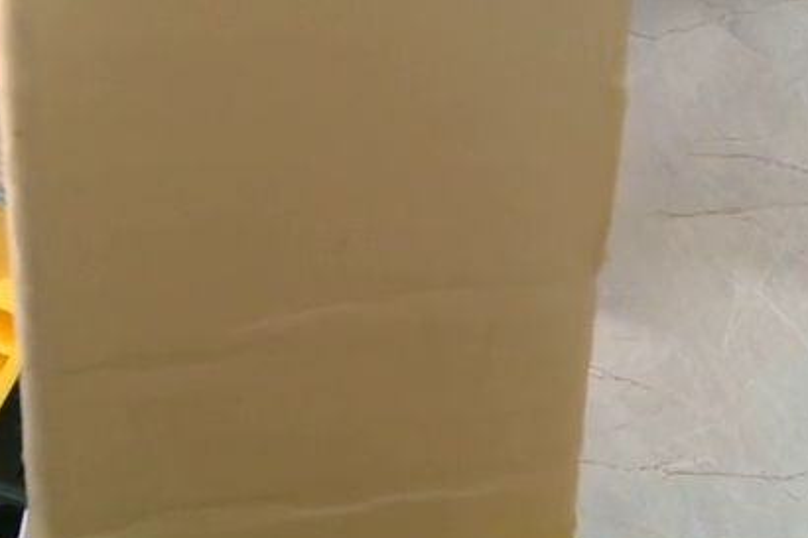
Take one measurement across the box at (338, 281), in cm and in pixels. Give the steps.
True size ≈ 4.5 cm
Edges: (18, 281), (596, 281)
Apparent size = 596 - 18 = 578 px
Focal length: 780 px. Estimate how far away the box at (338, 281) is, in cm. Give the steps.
Depth = focal length * true size / apparent size = 780 * 4.5 / 578 = 6.1 cm
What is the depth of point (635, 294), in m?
0.24
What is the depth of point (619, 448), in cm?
27.7
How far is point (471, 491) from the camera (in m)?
0.06
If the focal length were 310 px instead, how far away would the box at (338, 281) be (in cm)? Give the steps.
Depth = focal length * true size / apparent size = 310 * 4.5 / 578 = 2.4 cm
